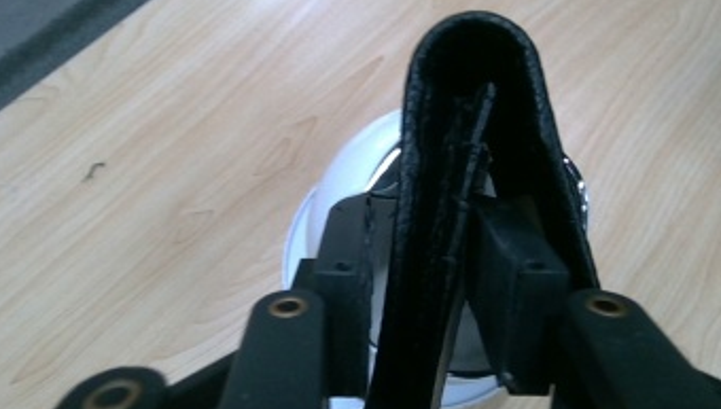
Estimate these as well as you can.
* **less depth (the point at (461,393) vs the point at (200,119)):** The point at (461,393)
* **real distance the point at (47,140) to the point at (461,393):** 34 cm
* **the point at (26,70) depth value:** 113 cm
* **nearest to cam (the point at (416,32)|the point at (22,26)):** The point at (416,32)
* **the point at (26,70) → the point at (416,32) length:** 116 cm
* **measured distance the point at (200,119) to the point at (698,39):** 38 cm
